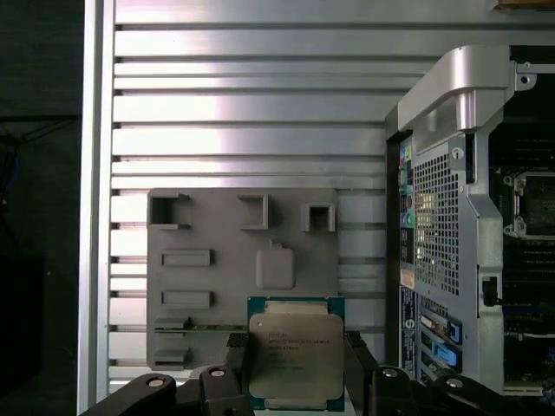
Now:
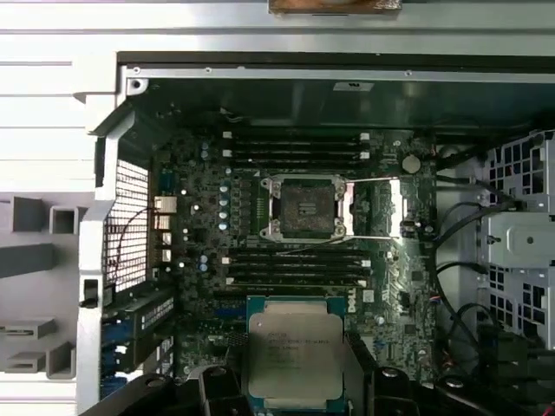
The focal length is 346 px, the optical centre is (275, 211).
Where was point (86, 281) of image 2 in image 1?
[489, 278]
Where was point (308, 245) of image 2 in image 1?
[550, 242]
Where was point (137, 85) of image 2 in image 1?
[524, 80]
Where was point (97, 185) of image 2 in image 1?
[468, 181]
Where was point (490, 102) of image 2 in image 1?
out of view
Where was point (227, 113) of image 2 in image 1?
hidden
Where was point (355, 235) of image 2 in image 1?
out of view
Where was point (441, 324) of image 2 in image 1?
out of view
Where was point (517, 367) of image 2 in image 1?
out of view
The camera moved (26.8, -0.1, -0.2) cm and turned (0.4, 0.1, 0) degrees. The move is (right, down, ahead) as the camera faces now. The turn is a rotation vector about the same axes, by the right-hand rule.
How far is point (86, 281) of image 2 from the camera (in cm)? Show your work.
In image 1: (489, 278)
Lens distortion: small
With the camera's turn undone = (489, 278) rotated by (-0.4, -0.1, 0) degrees = (488, 280)
Disparity in x = 488 − 86 = 402 px
Pixels from centre = 488 − 275 = 213 px
Depth = (focal length × move right − pixels from centre × move ahead) ÷ disparity = (346 × 26.8 − 213 × (-0.2)) ÷ 402 = (9272.8 − (-42.6)) ÷ 402 = 9315.4 ÷ 402 = 23.2 cm
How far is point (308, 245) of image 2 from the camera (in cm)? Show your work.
In image 1: (550, 242)
Lens distortion: small
With the camera's turn undone = (550, 242) rotated by (-0.4, -0.1, 0) degrees = (549, 244)
Disparity in x = 549 − 308 = 241 px
Pixels from centre = 549 − 275 = 274 px
Depth = (focal length × move right − pixels from centre × move ahead) ÷ disparity = (346 × 26.8 − 274 × (-0.2)) ÷ 241 = (9272.8 − (-54.8)) ÷ 241 = 9327.6 ÷ 241 = 38.7 cm
